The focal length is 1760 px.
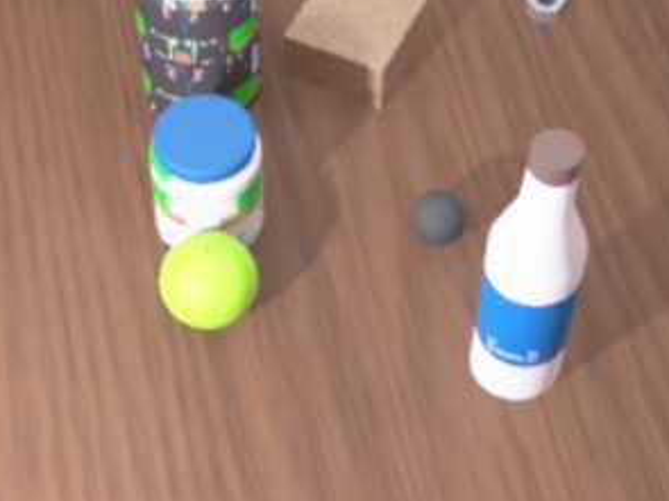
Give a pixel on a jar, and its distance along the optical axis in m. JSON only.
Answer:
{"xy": [207, 171], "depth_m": 1.175}

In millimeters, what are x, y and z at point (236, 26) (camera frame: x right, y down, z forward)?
(-69, -157, 1245)

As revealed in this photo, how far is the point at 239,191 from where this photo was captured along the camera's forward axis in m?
1.199

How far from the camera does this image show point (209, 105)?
120.8cm

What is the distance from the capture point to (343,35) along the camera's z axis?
4.337 ft

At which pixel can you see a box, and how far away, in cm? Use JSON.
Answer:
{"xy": [354, 37], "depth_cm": 132.1}

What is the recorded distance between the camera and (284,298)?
123.9 centimetres

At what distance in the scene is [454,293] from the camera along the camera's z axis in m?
1.244

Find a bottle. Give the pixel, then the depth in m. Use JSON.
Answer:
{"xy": [531, 275], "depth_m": 1.079}

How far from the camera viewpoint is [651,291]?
4.093 feet

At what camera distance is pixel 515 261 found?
1.079 m

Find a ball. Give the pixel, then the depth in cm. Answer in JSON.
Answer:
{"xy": [438, 218], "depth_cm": 123.7}

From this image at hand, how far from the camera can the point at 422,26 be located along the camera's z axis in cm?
136.4
